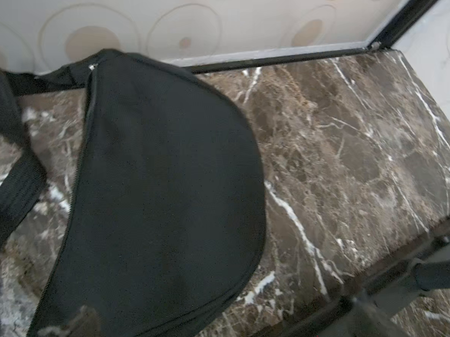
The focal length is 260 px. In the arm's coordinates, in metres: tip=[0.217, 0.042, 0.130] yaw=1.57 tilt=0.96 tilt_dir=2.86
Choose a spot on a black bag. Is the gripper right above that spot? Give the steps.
Black bag: pixel (163, 184)
Where the gripper would land: (173, 312)
Offset right in the picture ≈ -0.015 m
Offset up in the picture ≈ 0.091 m
Picture right, in the arm's axes = (cos(yaw), sin(yaw)) = (cos(1.57), sin(1.57)) = (0.001, 1.000)
Picture up, in the arm's axes = (-sin(yaw), cos(yaw)) = (-1.000, 0.001)
Move = offset right * picture right + offset up * picture up = -0.015 * (0.001, 1.000) + 0.091 * (-1.000, 0.001) = (-0.091, -0.015) m
Goal = tip + move = (0.217, 0.042) + (-0.091, -0.015) = (0.126, 0.027) m
Distance to move = sqrt((-0.091)^2 + (-0.015)^2) = 0.092 m
Lined up (within 0.02 m)? 0.092 >= 0.02, so no
